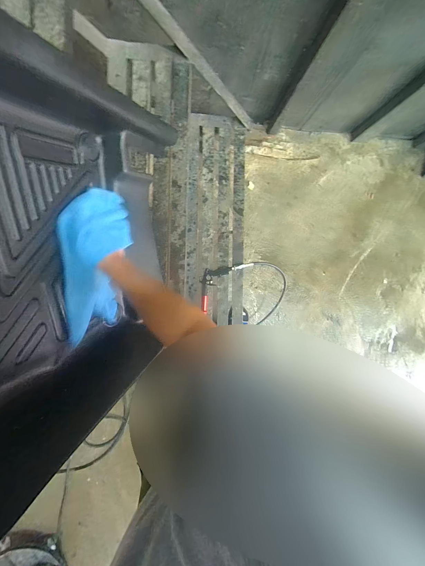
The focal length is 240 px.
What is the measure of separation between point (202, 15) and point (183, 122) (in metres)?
0.38

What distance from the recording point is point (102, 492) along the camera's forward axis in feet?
4.12

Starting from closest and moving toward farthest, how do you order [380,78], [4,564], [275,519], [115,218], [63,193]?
[63,193] < [115,218] < [275,519] < [380,78] < [4,564]

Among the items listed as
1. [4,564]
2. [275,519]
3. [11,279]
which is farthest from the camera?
[4,564]

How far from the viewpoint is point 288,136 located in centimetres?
136.2

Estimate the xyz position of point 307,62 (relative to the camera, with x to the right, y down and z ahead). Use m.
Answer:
(0.357, -0.832, 0.894)

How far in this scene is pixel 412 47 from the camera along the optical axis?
88.0 cm

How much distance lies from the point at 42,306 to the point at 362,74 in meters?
1.45

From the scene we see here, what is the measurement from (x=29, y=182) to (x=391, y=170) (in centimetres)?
176.0

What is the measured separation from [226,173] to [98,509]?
6.006 ft

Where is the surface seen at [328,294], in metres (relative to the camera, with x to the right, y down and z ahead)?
(0.708, 0.069, 1.447)

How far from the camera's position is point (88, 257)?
0.49 m

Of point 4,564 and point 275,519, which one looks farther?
point 4,564

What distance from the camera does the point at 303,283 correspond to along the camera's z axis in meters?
1.41

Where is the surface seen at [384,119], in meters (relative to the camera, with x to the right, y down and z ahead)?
(0.906, -0.862, 1.251)

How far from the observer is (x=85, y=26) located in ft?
2.19

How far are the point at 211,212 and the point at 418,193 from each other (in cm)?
132.3

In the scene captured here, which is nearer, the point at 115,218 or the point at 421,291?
the point at 115,218

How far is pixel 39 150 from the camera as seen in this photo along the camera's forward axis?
1.393 ft

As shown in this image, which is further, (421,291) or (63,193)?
(421,291)

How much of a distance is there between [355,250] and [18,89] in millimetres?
1573

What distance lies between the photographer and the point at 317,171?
1406mm

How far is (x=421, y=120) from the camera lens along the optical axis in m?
1.31
